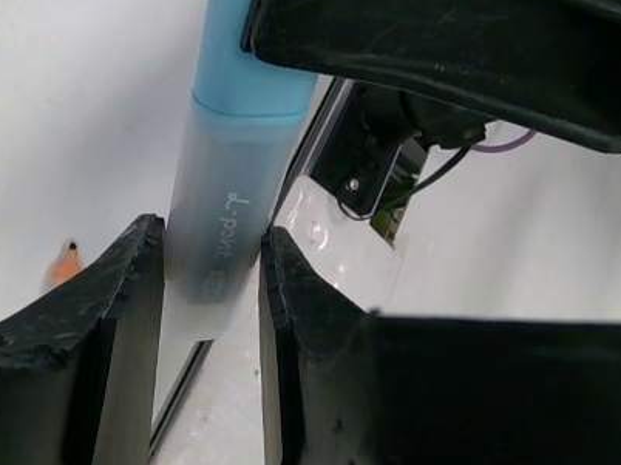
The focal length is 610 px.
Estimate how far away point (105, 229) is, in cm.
45.7
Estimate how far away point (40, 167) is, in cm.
44.2
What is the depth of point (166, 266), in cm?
15.2
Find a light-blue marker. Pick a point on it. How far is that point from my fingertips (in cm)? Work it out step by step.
Where the fingertips would meet: pixel (211, 232), depth ≈ 14.9 cm
Light-blue marker: pixel (247, 113), depth ≈ 11.7 cm
Forward = object depth - fingertip depth = 11.7 - 14.9 = -3.2 cm
Right of the fingertips ≈ 0.8 cm
Down from the fingertips ≈ -2.6 cm
Straight-line distance = sqrt(forward^2 + right^2 + down^2) = sqrt((-3.2)^2 + 0.8^2 + (-2.6)^2) = 4.2 cm
